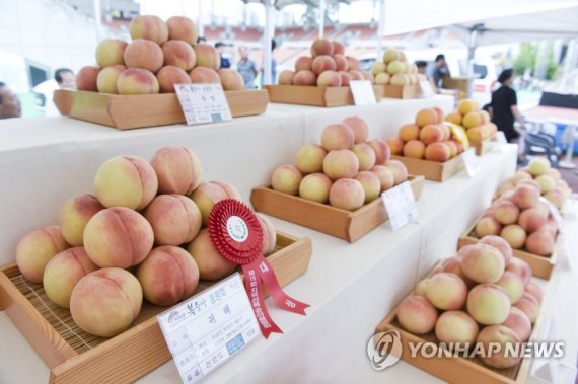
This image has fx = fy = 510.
Input: Estimate how far the wooden tray near column 145, row 107 lies from the price tag near column 203, row 102 in the physical scene. In millimetres, please.
Output: About 115 millimetres
Input: Estimate how far the red rosette ribbon near column 247, row 254 lies from the spot at pixel column 223, row 210 in the physical scene. In millimetres, please.
Output: About 69 millimetres
Input: Estimate how far the spot at pixel column 305, row 161 lies from the spot at pixel column 111, row 256 in the physical scene. In millimetres, please.
Output: About 549 millimetres
Input: Estimate how far the spot at pixel column 249, row 275 lies from the peach near column 105, row 301 in the physical scene. In millimetres, please.
Output: About 189 millimetres
Input: Estimate how far from the lens the price tag near column 203, row 102 is. In millimetres, please.
Output: About 963 millimetres
Input: Can you see whether the peach near column 105, row 301 or the red rosette ribbon near column 247, row 254 is farther from the camera?
Output: The red rosette ribbon
Input: Check whether the distance from the camera to the wooden tray near column 145, row 107 is below 500 millimetres.
Output: No
